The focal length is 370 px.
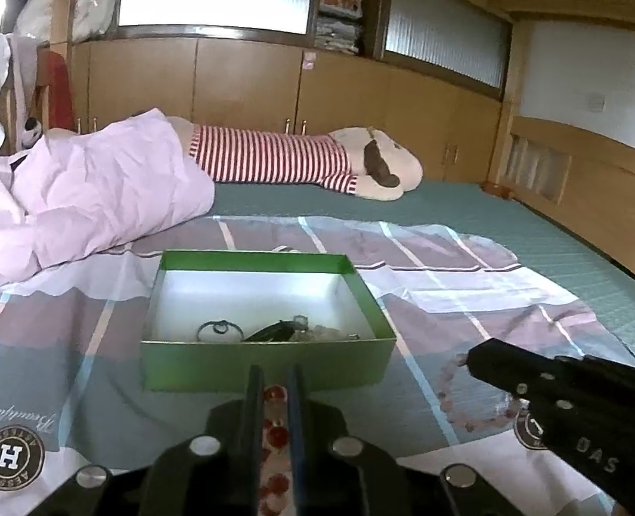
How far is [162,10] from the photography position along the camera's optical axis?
40.58 inches

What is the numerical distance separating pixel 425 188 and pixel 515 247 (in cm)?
50.0

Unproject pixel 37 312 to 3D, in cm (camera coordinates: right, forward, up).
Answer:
(-39.9, 40.9, -7.3)

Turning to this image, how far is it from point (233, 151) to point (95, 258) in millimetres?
617

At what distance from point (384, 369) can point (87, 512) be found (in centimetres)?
39.7

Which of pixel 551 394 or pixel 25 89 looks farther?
pixel 25 89

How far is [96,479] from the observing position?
0.06m

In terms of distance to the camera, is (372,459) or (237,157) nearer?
(372,459)

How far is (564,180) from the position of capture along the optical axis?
1313 mm

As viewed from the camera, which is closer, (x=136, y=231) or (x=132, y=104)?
(x=136, y=231)

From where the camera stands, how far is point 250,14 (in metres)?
1.15

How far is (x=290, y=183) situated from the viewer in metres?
1.16

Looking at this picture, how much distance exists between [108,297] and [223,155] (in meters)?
0.68

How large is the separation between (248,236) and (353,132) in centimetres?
69.0

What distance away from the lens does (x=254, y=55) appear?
1.16m

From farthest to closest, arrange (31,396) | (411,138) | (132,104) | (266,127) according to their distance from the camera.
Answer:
(411,138)
(266,127)
(132,104)
(31,396)

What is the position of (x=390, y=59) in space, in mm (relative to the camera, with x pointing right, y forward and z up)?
(329, 1368, 833)

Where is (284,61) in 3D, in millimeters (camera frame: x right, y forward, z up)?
(-101, 1207, 722)

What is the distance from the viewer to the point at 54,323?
39.9 centimetres

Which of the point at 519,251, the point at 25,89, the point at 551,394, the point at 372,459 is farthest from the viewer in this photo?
the point at 519,251

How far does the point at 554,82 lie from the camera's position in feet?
4.28

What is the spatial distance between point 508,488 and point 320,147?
108.3 centimetres

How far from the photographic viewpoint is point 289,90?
1.26 meters
